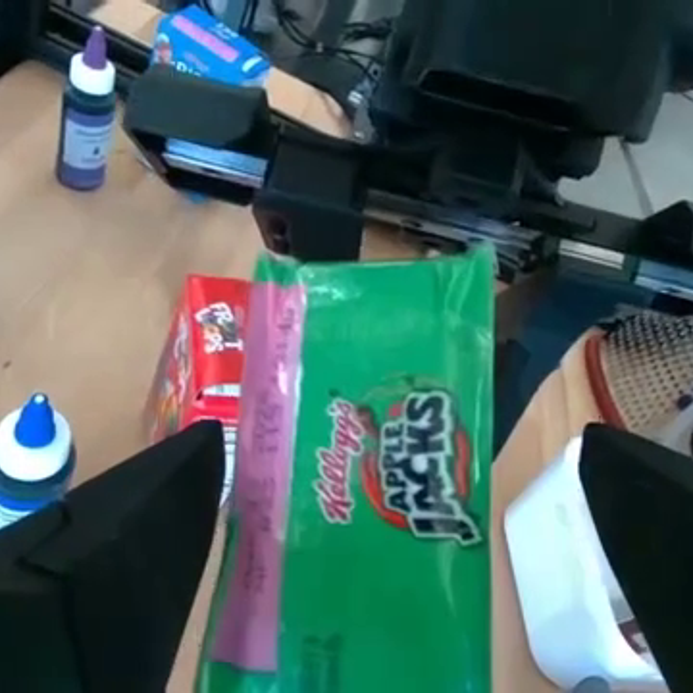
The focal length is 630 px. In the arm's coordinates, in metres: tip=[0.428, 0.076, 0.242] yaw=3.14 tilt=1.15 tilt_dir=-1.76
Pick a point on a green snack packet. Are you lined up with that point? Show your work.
Green snack packet: pixel (351, 603)
Spot straight below the gripper: (411, 448)
Error right in the picture ~ -0.013 m
Error up in the picture ~ -0.030 m
Picture right, in the arm's axes = (cos(yaw), sin(yaw)) = (cos(3.14), sin(3.14)) = (-1.000, 0.002)
Picture up, in the arm's axes = (-sin(yaw), cos(yaw)) = (-0.002, -1.000)
Move = error right * picture right + error up * picture up = -0.013 * (-1.000, 0.002) + (-0.030) * (-0.002, -1.000) = (0.013, 0.030) m
Goal = tip + move = (0.428, 0.076) + (0.013, 0.030) = (0.441, 0.106) m
Distance to move = sqrt(0.013**2 + 0.030**2) = 0.033 m
Lined up (within 0.02 m)? 0.033 >= 0.02, so no
